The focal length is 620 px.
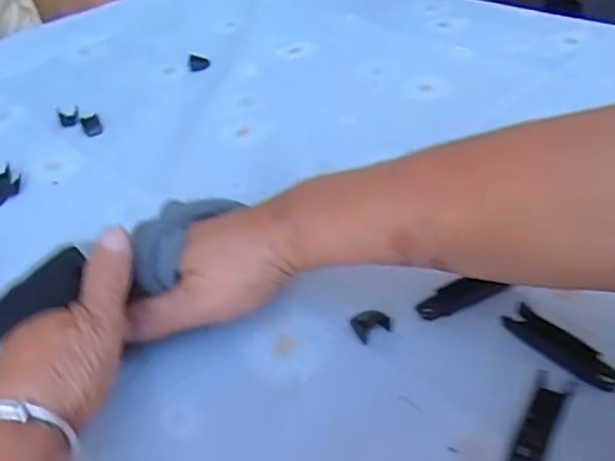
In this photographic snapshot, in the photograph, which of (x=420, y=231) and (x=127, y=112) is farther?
(x=127, y=112)

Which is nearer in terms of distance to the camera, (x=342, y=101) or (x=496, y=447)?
(x=496, y=447)

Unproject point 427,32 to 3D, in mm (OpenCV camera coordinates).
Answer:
(129, -214, 666)

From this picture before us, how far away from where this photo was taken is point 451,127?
518mm

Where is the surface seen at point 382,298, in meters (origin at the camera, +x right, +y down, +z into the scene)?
(0.044, 0.040, 0.365)

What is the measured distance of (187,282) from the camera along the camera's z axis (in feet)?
1.050

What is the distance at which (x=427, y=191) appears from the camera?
0.978ft

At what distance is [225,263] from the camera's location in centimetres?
31.9

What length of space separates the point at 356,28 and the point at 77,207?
0.380m

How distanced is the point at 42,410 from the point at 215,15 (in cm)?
61.5

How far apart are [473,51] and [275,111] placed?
213mm

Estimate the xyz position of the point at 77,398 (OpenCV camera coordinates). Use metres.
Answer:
(-0.095, 0.070, 0.256)

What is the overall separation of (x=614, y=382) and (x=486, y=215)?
4.37 inches

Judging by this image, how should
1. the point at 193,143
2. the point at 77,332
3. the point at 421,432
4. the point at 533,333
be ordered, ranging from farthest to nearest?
the point at 193,143, the point at 533,333, the point at 421,432, the point at 77,332

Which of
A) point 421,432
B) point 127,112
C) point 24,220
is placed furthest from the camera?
point 127,112

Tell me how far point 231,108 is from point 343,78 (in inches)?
4.66

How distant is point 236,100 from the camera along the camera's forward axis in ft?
1.894

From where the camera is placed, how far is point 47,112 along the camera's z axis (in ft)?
1.975

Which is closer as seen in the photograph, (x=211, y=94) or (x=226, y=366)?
(x=226, y=366)

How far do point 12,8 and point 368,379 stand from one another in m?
0.907

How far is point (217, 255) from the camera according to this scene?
320mm

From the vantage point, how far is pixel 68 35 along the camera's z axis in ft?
2.472

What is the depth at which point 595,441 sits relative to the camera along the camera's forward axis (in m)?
0.285
